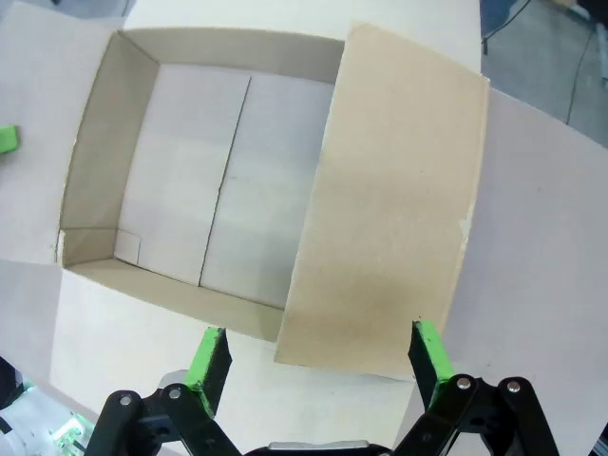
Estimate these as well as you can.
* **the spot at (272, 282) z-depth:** 355 mm
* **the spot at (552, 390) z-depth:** 329 mm
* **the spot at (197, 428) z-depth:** 76 mm
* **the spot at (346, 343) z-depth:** 221 mm
